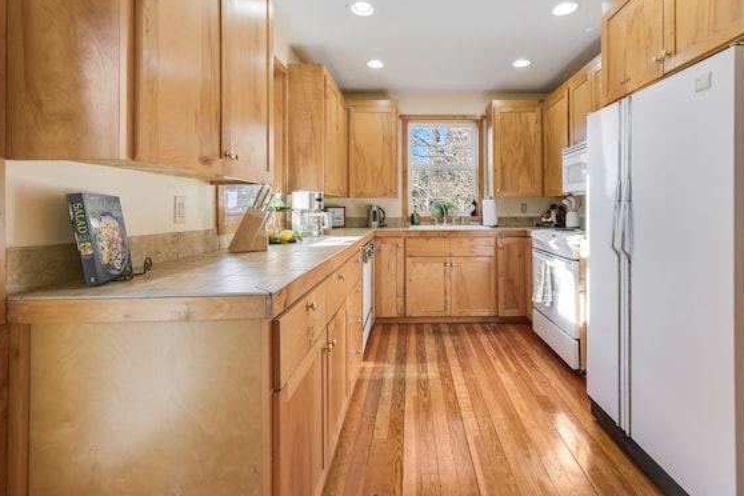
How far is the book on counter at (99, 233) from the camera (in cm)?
96.7
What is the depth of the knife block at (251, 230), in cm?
170.1
